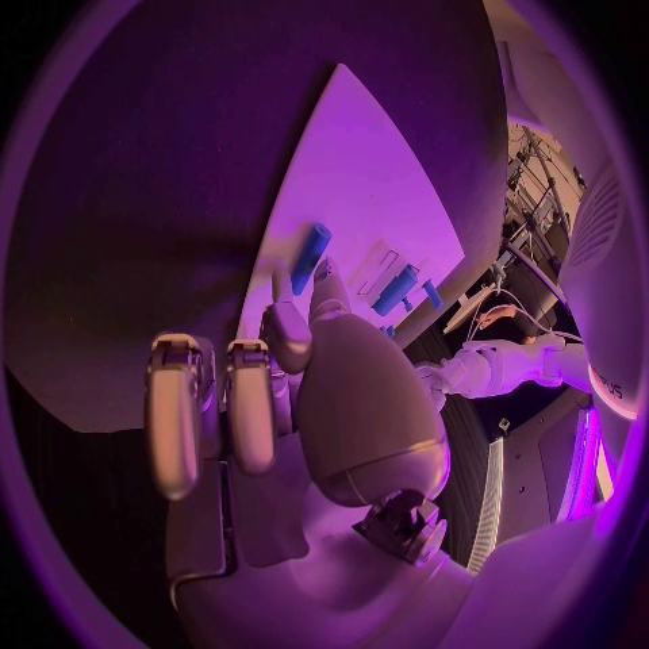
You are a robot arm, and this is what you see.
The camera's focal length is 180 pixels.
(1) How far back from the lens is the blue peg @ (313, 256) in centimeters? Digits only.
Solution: 12.7
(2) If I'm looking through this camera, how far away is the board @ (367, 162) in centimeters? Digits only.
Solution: 10.1
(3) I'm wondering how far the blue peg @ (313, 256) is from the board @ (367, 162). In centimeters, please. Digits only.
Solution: 6.5
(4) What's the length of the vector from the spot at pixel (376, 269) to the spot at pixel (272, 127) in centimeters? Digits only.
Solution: 14.4
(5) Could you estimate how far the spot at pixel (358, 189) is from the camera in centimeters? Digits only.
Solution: 11.5
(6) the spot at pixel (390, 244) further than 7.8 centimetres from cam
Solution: Yep.
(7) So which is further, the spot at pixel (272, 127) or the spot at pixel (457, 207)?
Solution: spot at pixel (457, 207)
